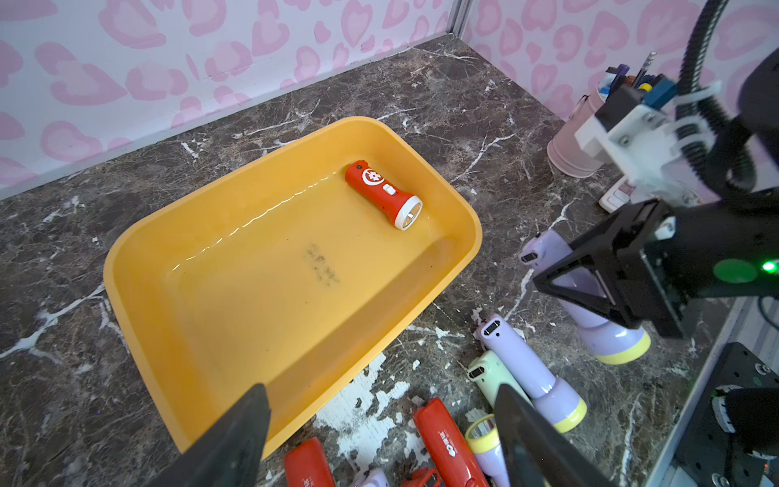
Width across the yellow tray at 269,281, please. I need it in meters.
around 0.248 meters
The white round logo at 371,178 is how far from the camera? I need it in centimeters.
around 38.3 centimeters
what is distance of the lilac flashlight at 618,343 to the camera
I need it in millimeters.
around 231 millimeters
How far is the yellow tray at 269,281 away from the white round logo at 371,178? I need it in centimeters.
around 18.4 centimeters
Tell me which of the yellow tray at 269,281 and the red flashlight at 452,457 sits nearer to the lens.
the red flashlight
